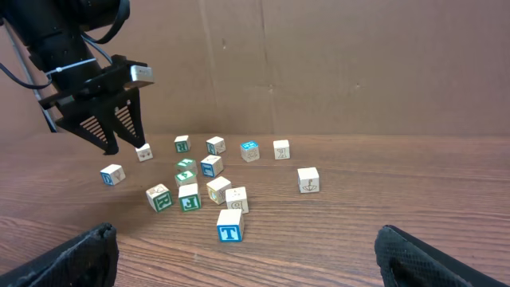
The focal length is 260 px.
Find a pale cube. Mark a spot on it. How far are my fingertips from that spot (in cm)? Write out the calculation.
Where the fingertips would meet: at (252, 237), depth ≈ 9.5 cm
Pale cube: at (307, 174), depth ≈ 41.0 cm
Ahead = object depth − fingertip depth = 41.0 − 9.5 = 31.5 cm
Right of the fingertips ≈ 8.7 cm
Down from the fingertips ≈ 1.5 cm
Total distance = √(ahead² + right² + down²) = √(31.5² + 8.7² + 1.5²) = 32.7 cm
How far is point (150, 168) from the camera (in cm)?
55.6
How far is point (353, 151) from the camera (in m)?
0.515
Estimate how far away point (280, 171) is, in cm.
48.3
